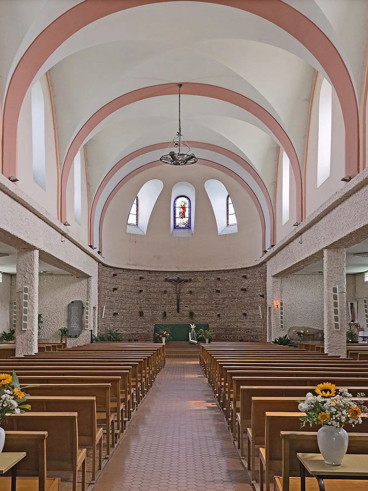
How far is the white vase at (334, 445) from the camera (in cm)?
304.1
